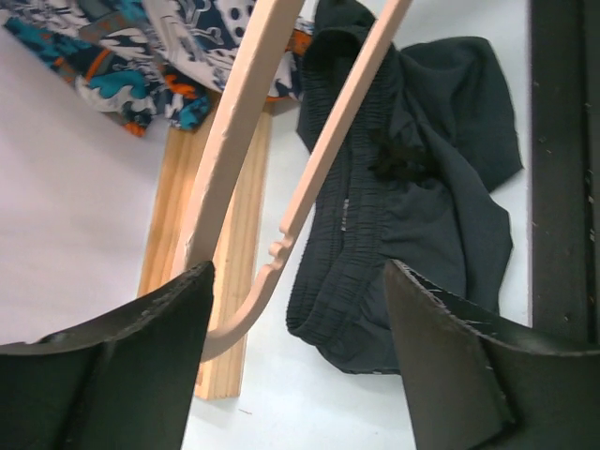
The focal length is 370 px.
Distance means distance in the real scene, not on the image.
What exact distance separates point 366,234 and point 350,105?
0.561 feet

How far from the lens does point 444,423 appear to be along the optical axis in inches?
3.55

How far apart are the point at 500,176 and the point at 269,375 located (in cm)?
33.9

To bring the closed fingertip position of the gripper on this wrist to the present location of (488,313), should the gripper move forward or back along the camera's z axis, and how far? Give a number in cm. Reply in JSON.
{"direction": "back", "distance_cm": 5.5}

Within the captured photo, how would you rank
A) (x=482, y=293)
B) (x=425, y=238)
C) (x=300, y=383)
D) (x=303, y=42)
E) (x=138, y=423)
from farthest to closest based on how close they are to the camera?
(x=303, y=42) > (x=300, y=383) > (x=425, y=238) > (x=482, y=293) > (x=138, y=423)

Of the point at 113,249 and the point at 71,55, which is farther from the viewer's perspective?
the point at 113,249

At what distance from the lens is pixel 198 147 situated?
0.686 metres

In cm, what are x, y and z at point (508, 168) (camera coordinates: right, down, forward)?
(17.4, -5.1, 30.9)

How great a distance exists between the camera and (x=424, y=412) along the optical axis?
10.5cm

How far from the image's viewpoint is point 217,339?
0.183 m

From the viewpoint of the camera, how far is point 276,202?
0.514 meters

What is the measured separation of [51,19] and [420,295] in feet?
2.092

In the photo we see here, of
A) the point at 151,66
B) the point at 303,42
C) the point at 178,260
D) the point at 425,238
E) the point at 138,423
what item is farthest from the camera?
the point at 151,66

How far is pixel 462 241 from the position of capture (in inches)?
11.42

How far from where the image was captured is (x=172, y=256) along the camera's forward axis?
0.662m

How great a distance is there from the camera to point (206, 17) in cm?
39.5

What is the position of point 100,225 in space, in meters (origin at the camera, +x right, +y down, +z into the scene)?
(-0.395, -0.005, 0.709)

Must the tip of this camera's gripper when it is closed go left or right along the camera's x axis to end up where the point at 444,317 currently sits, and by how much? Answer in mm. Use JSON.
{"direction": "right", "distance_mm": 37}

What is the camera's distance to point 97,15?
0.477m

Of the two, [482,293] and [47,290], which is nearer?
[482,293]

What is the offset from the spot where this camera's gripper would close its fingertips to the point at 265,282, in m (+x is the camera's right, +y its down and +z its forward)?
(-0.018, 0.012, 0.047)

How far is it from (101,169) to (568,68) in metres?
0.748

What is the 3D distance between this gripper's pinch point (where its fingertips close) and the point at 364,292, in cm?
18.8

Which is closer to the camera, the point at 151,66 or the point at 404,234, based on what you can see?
the point at 404,234

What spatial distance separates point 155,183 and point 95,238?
170 mm

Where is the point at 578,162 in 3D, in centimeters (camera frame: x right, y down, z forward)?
(22.5, -5.3, 29.6)

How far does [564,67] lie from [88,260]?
0.762 metres
